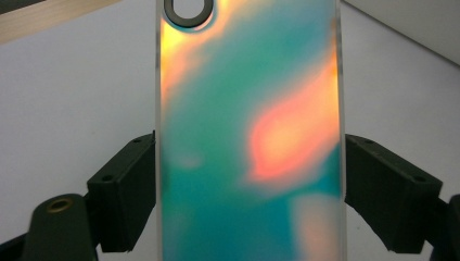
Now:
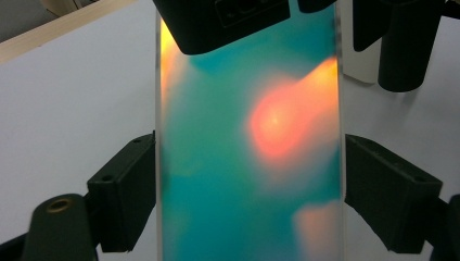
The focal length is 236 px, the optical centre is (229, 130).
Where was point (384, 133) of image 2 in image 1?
out of view
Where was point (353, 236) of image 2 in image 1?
out of view
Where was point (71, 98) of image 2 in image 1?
hidden
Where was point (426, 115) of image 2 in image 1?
out of view
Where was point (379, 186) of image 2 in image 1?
on the gripper
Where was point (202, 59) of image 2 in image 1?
moved
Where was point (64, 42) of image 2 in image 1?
out of view
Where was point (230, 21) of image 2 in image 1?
out of view
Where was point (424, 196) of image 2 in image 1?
on the gripper
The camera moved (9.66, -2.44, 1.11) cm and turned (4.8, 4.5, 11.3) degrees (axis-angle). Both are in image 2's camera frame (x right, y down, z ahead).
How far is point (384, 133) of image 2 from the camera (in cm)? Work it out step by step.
Same point in image 1: out of view, so can't triangulate
Depth by eye: about 22.9 cm
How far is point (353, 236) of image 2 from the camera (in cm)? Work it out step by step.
Same point in image 1: out of view, so can't triangulate
Depth by eye: about 17.3 cm
